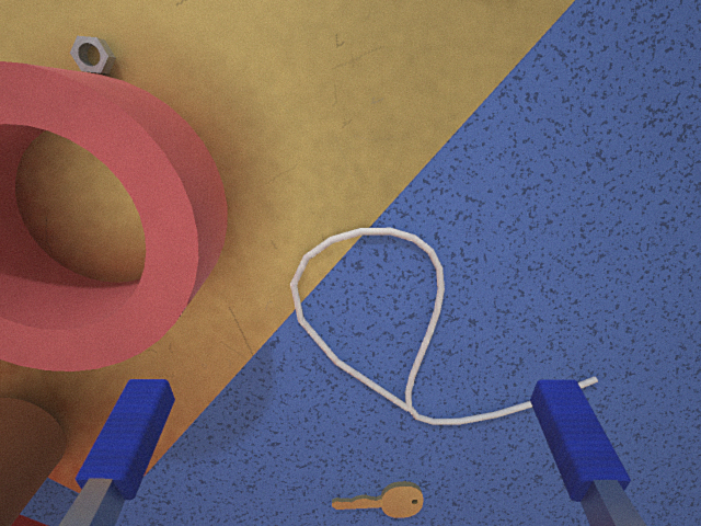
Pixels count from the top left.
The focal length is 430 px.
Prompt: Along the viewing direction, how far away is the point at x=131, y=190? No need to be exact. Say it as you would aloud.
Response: one hundred forty-eight millimetres

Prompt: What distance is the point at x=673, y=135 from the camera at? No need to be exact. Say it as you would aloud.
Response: one hundred ninety-nine millimetres

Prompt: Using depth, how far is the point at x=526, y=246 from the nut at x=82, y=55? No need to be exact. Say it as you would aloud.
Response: two hundred fifteen millimetres

